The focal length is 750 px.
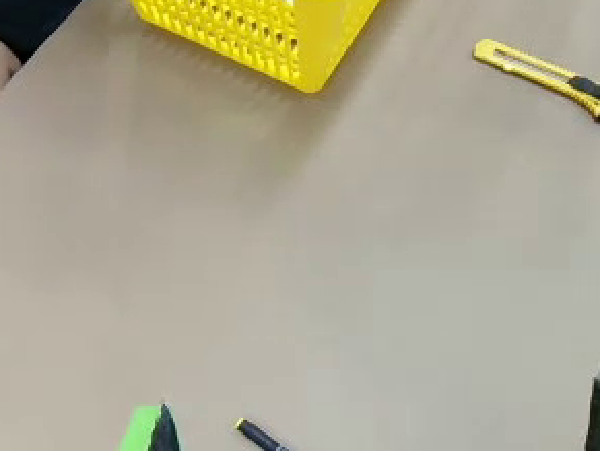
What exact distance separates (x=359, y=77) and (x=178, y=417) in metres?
0.325

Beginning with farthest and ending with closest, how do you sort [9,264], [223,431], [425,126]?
[425,126], [9,264], [223,431]

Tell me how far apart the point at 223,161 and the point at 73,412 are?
23.3 cm

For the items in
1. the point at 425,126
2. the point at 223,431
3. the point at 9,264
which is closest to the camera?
the point at 223,431

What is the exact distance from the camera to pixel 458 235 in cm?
58.4

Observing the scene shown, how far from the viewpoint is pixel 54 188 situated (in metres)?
0.595

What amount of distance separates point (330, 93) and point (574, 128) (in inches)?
8.59

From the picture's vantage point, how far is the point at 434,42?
662mm

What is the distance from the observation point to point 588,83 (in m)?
0.632

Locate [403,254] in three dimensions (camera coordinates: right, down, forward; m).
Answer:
(0.080, 0.023, 0.577)

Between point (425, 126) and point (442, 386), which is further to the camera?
point (425, 126)

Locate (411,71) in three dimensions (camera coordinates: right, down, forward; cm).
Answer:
(9.8, -13.7, 64.7)

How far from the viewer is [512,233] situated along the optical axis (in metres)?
0.585

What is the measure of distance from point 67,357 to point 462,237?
32.0 centimetres

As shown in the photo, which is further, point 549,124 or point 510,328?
point 549,124

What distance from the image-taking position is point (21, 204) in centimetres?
58.8

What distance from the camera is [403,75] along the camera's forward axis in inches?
25.43

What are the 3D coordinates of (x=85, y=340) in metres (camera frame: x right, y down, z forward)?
(-0.161, 0.088, 0.544)

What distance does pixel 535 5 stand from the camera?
2.247ft

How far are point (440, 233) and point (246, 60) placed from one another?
0.216m

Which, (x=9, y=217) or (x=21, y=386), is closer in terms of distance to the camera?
(x=21, y=386)

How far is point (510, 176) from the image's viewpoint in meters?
0.607

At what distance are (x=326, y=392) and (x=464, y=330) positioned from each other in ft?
0.375
